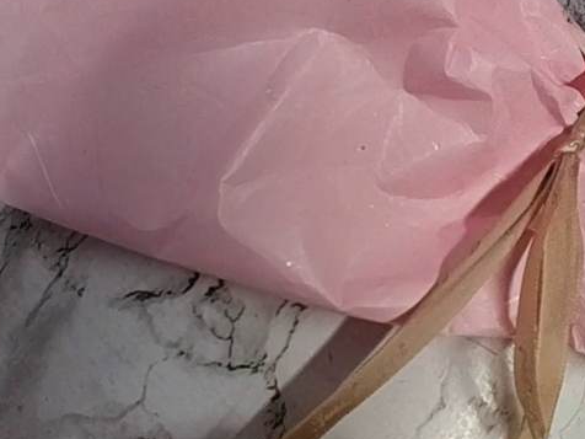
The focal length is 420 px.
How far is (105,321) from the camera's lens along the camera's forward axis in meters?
0.11

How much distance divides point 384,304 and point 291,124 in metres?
0.05

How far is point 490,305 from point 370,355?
3.6 centimetres

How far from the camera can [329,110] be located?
92mm

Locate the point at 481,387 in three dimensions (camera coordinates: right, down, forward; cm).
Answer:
(5.6, 4.8, 10.6)

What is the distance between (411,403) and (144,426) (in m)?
0.07

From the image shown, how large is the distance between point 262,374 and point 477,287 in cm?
6.2

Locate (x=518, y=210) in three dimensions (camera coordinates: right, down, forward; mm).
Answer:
(61, -3, 101)

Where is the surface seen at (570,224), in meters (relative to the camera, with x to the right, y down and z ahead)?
(0.079, 0.000, 0.100)

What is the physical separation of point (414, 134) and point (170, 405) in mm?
94

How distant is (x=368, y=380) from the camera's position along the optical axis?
105 millimetres

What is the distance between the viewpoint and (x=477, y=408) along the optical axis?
0.10m

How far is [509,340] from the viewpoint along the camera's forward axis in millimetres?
111

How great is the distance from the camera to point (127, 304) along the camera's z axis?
0.11m

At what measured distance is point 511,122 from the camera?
103 millimetres

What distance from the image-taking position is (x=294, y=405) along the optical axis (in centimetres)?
10.3

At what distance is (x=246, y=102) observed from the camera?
8.8 cm

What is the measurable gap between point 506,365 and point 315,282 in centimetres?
6.7
